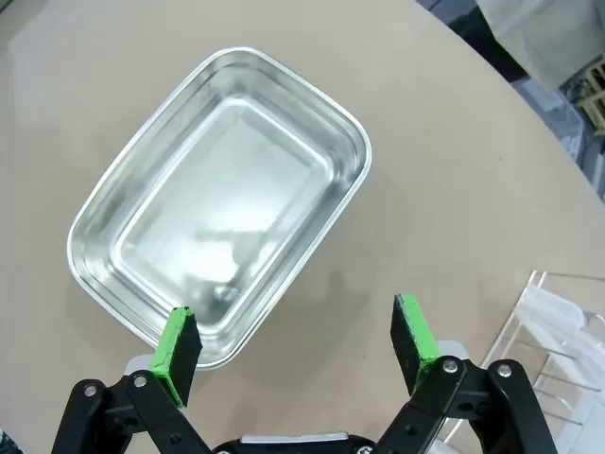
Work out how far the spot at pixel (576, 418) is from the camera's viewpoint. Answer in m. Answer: 0.293m
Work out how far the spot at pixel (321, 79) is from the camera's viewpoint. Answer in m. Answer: 0.275m
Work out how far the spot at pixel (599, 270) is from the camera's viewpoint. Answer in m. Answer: 0.336m
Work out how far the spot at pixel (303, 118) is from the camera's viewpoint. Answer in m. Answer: 0.254m
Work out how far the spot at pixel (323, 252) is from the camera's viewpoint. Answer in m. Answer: 0.255m
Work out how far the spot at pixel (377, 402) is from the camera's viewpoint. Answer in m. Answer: 0.250m
